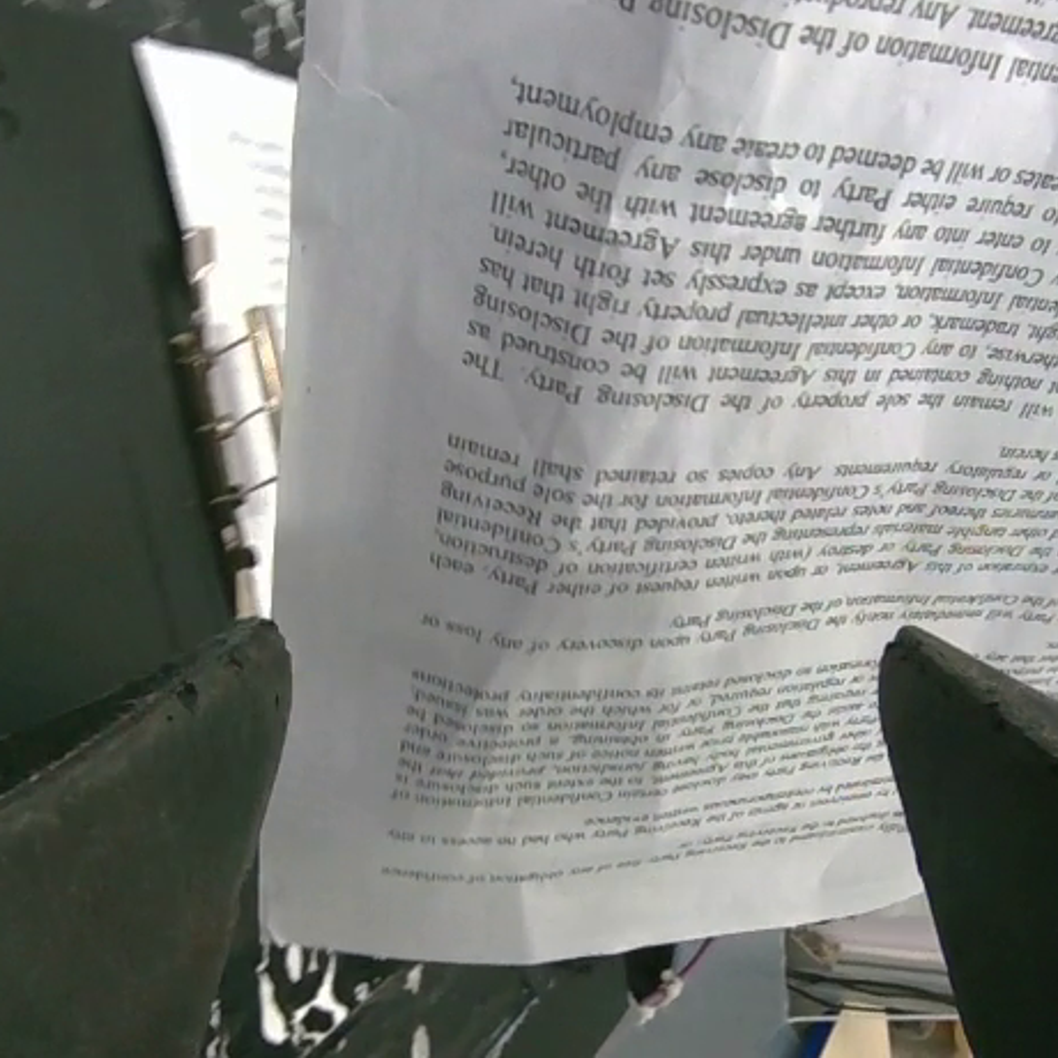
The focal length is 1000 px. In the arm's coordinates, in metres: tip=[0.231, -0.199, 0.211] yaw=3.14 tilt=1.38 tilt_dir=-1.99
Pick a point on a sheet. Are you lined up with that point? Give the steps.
Sheet: at (875, 286)
Where the gripper would land if lowered straight down: (494, 638)
Gap right in the picture ≈ -0.006 m (as if seen from straight overhead; perspective puts the point's pixel right of the landing spot)
Gap up in the picture ≈ 0.044 m
Picture right, in the arm's axes = (cos(yaw), sin(yaw)) = (cos(3.14), sin(3.14)) = (-1.000, 0.002)
Picture up, in the arm's axes = (-sin(yaw), cos(yaw)) = (-0.002, -1.000)
Move = gap right × picture right + gap up × picture up = -0.006 × (-1.000, 0.002) + 0.044 × (-0.002, -1.000) = (0.006, -0.044) m
Goal = tip + move = (0.231, -0.199) + (0.006, -0.044) = (0.237, -0.243) m
Distance to move = √(0.006² + (-0.044)²) = 0.044 m
Lined up (within 0.02 m)? 0.044 ≥ 0.02, so no
